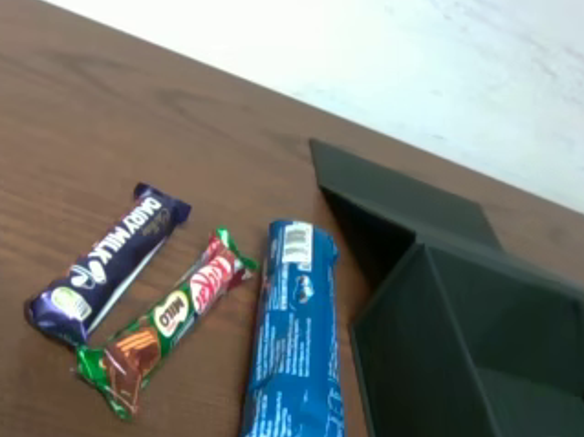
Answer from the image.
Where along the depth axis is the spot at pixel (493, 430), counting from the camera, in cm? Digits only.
24.8
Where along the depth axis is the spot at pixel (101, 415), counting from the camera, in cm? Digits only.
25.7
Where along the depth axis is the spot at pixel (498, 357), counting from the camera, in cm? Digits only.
41.6
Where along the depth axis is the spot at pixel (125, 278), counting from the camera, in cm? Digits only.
31.1
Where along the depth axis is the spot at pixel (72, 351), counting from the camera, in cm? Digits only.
27.4
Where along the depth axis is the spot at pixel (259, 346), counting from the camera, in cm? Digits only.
30.2
